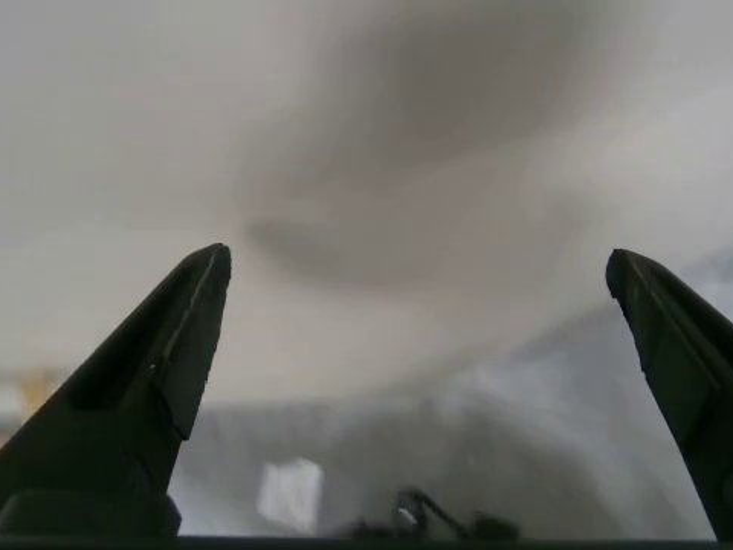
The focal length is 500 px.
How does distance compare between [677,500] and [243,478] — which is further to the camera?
[243,478]

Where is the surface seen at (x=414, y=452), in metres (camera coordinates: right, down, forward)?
(0.071, 0.261, 0.734)

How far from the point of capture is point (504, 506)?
0.666m

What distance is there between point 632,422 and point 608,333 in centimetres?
11.4

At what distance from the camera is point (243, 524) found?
0.833m

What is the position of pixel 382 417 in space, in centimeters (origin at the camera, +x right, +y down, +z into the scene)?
(2.5, 21.8, 76.8)

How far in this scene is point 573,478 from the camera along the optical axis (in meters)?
0.635

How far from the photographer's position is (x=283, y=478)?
821mm

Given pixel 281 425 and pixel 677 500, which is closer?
pixel 677 500

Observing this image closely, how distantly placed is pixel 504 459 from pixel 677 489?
0.206 meters

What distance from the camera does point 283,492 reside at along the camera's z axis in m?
0.816

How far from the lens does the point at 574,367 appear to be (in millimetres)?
662

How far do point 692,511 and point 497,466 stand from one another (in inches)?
9.11

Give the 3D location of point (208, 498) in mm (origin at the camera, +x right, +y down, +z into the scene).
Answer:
(-274, 390, 883)

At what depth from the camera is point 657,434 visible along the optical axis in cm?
60.3

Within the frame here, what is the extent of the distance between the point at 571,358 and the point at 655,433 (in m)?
0.132

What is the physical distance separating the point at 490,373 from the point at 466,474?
144 millimetres

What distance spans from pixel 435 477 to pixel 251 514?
0.331 meters

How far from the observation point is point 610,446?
624 mm

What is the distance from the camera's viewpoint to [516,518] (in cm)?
65.7
